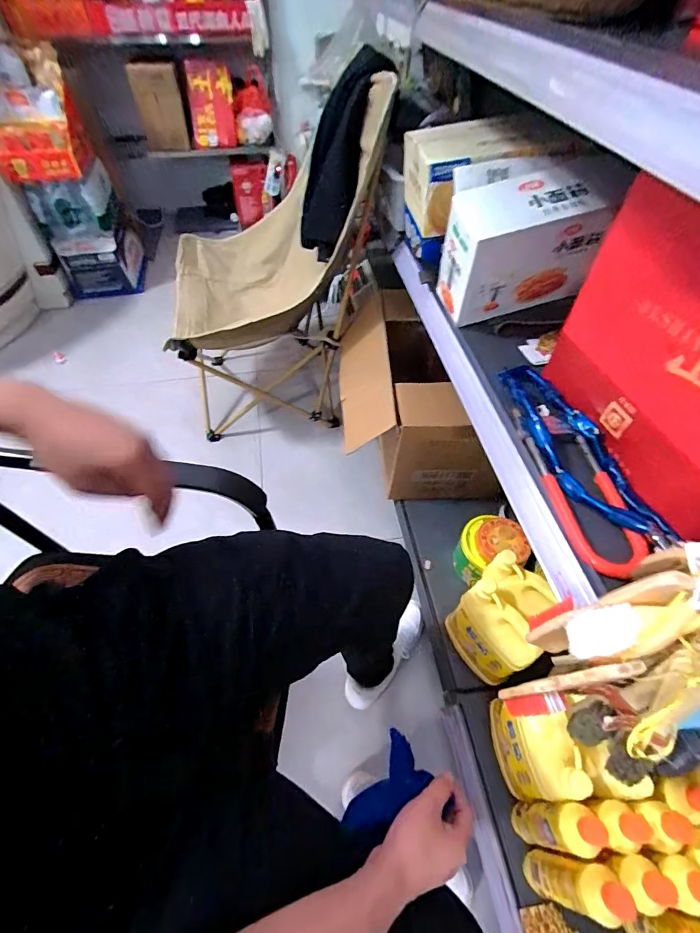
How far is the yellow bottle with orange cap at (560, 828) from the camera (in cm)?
59.2
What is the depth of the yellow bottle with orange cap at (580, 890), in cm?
55.6
